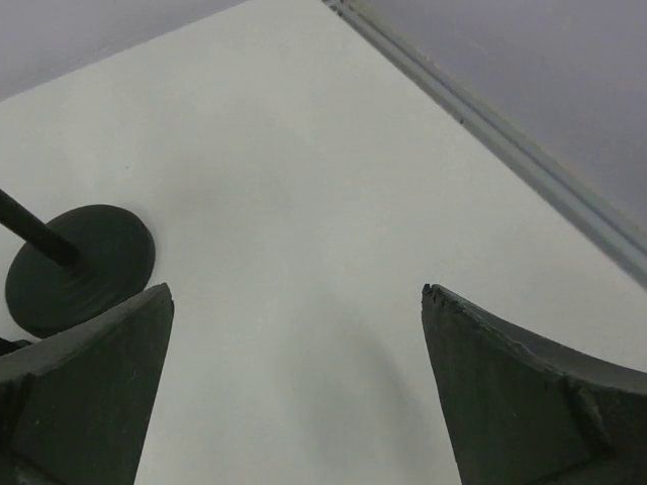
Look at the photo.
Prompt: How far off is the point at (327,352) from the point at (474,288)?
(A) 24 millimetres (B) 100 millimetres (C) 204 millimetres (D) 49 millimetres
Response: (B) 100 millimetres

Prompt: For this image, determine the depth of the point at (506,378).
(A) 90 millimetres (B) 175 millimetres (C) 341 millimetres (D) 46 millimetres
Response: (A) 90 millimetres

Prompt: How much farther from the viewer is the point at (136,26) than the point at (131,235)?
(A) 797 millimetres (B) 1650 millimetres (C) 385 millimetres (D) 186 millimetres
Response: (D) 186 millimetres

